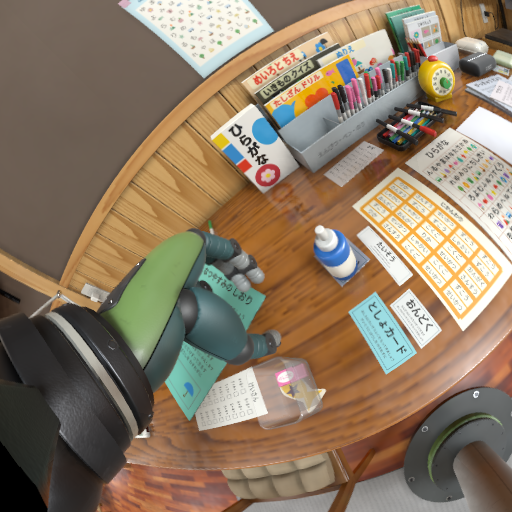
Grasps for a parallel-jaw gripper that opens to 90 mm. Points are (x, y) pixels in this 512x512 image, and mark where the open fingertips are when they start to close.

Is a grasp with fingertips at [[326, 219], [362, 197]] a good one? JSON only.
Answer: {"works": false, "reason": "misses"}

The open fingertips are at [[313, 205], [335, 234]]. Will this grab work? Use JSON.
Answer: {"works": false, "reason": "finger_hits_object"}

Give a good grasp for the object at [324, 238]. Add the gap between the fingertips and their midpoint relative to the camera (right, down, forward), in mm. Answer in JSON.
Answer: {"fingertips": [[308, 258], [351, 233]], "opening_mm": 61, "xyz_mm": [89, -12, 250]}

